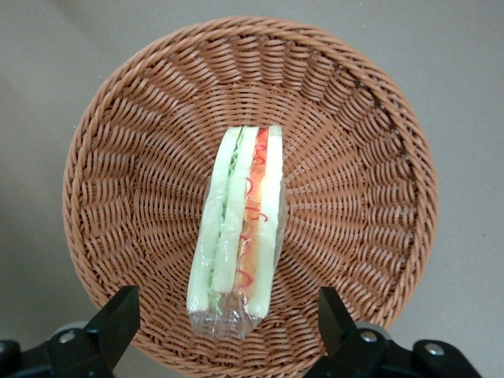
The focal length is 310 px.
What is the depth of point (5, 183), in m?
0.30
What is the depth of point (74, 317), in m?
0.31
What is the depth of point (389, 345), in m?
0.10
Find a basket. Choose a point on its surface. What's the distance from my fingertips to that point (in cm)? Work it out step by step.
Where the fingertips would meet: at (231, 290), depth ≈ 16.3 cm
Basket: at (361, 184), depth ≈ 27.3 cm
Forward = object depth - fingertip depth = 27.3 - 16.3 = 11.0 cm
Right of the fingertips ≈ 10.8 cm
Down from the fingertips ≈ -6.0 cm
Straight-line distance = √(forward² + right² + down²) = √(11.0² + 10.8² + (-6.0)²) = 16.5 cm
